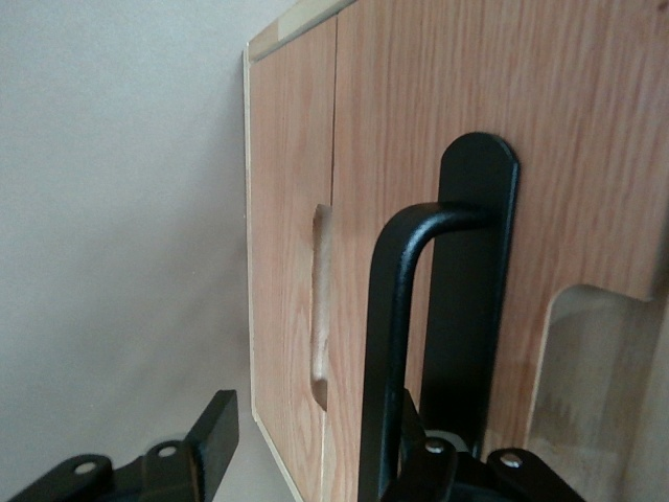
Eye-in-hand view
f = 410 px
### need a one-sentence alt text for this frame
A gripper reaches toward a black handle mounted on a light wood panel beside a plain pale wall.

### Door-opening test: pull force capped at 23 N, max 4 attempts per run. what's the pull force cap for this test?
23 N

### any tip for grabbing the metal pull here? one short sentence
Close around the raised bar and pull gently, keeping the fingers from scraping the surface behind it.

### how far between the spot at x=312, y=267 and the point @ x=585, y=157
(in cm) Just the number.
16.6

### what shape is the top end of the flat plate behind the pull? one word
Rounded

